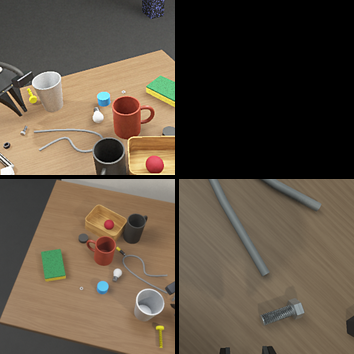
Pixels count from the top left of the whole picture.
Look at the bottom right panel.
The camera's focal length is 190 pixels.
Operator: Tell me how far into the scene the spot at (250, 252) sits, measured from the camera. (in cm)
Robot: Close to 14.1cm.
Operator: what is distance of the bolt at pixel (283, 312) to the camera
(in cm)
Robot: Close to 13.5cm.
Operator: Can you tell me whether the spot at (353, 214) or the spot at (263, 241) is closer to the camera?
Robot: The spot at (263, 241).
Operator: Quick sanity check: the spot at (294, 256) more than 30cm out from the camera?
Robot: Nope.
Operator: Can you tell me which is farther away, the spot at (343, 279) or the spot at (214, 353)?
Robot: My answer is the spot at (343, 279).
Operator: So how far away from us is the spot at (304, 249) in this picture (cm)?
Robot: About 16.1cm from the camera.
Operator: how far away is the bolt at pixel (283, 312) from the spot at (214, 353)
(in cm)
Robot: roughly 5.5cm
